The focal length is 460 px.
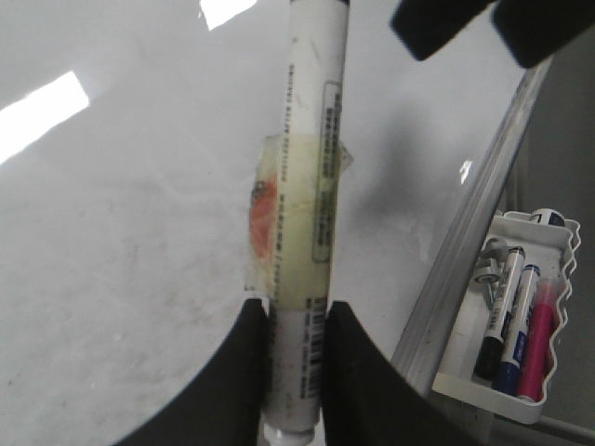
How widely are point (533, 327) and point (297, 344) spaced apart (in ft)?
1.210

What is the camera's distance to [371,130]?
0.887 ft

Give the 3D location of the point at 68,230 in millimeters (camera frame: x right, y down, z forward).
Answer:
(-78, 9, 156)

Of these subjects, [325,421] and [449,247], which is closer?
[325,421]

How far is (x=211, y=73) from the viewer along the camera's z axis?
219mm

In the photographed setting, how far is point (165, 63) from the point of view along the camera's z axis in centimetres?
20.9

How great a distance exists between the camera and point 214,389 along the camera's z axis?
74mm

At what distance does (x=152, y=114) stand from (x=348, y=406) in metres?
0.153

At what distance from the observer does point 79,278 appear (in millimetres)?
151

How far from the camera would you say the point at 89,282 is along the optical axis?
15.2 centimetres

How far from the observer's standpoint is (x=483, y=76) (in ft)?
1.214

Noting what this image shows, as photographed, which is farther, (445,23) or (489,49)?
(489,49)

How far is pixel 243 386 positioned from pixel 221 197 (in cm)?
12.1

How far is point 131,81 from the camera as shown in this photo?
0.644ft

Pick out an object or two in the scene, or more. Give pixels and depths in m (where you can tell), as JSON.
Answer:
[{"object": "pen", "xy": [315, 139], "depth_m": 0.101}, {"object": "white tray", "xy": [447, 386]}]

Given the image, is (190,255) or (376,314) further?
(376,314)

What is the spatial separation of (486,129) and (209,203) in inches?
9.42

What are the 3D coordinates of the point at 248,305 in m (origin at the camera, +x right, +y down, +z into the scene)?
(-0.012, 0.024, 0.109)
